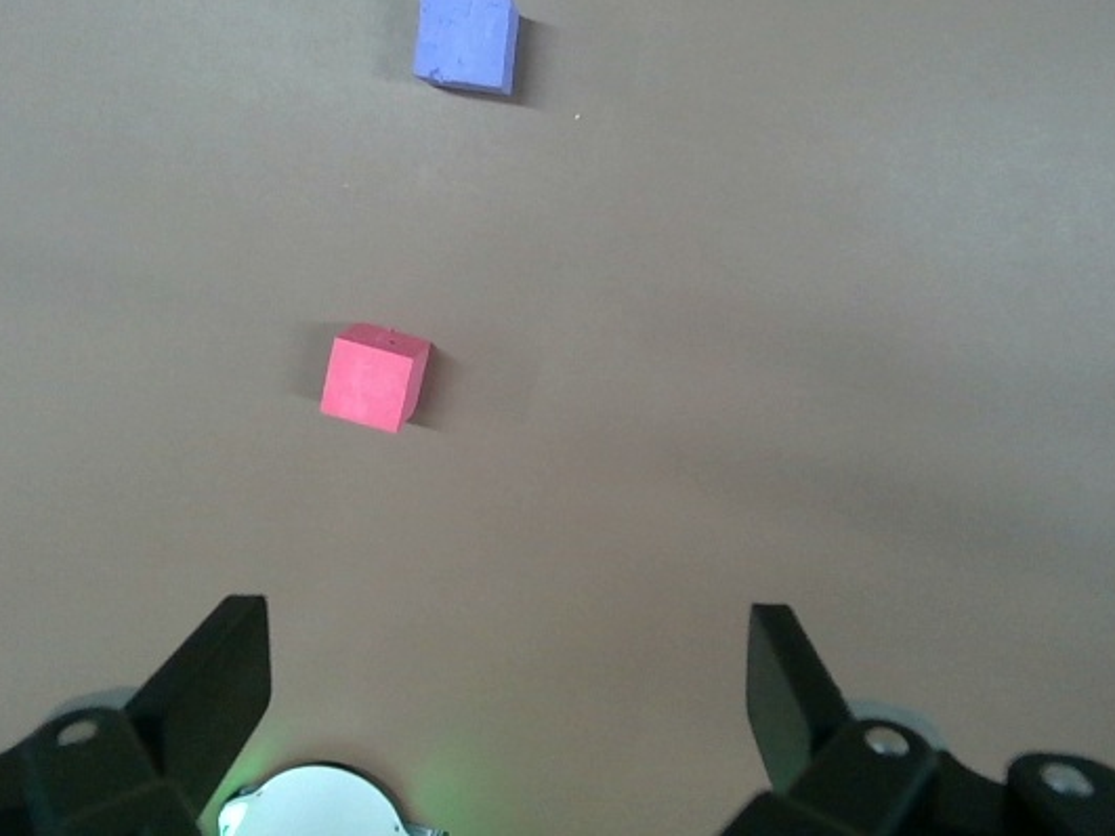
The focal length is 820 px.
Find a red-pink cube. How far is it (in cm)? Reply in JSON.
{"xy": [374, 374], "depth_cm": 59.1}
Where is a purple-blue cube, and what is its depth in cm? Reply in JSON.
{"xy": [467, 28], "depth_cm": 54.2}
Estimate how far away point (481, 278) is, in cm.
63.2
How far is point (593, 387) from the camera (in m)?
0.645
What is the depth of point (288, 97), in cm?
61.3
